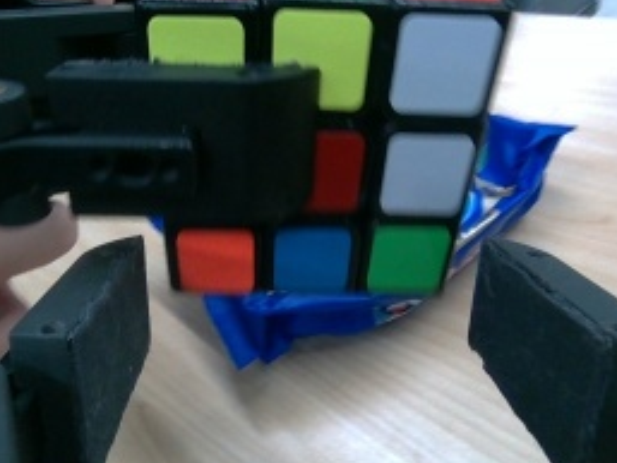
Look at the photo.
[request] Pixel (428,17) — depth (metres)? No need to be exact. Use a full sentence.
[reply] Pixel (428,17) is at a depth of 0.07 m.
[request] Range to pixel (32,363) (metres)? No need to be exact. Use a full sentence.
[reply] Relative to the camera, pixel (32,363) sits at a depth of 0.08 m.
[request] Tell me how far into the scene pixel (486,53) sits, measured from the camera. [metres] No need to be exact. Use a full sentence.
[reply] The distance from the camera to pixel (486,53) comes out to 0.07 m.
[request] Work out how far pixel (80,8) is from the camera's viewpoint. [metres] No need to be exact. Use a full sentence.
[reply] The estimated depth of pixel (80,8) from the camera is 0.11 m.
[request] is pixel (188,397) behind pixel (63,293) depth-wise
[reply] Yes.
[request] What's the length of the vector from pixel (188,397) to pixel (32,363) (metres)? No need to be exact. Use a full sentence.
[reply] The actual distance between pixel (188,397) and pixel (32,363) is close to 0.17 m.
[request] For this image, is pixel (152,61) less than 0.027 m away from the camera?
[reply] No.
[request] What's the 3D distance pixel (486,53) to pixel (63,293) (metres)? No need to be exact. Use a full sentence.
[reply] The real-world distance between pixel (486,53) and pixel (63,293) is approximately 0.08 m.
